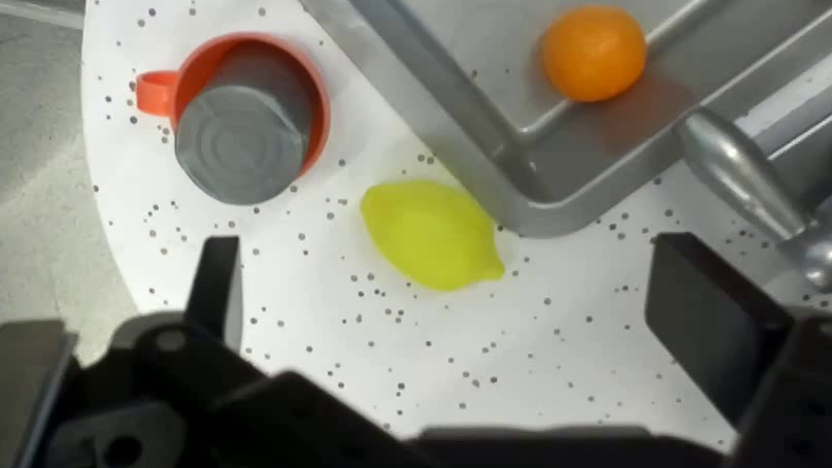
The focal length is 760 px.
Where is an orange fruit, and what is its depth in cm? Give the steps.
Location: (593, 54)
Endpoints: (540, 54), (646, 54)
Span in pixels = 646 - 540 = 106 px
True span ~ 4.2 cm
Depth = focal length * true span / span in pixels = 760 * 4.2 / 106 = 30.1 cm
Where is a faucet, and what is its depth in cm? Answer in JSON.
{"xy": [744, 180], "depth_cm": 24.9}
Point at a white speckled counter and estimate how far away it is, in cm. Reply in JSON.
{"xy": [332, 361], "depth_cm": 34.6}
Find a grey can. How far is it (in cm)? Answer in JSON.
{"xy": [242, 141], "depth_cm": 24.6}
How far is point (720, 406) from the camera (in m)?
0.135
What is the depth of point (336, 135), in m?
0.310
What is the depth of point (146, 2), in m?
0.298
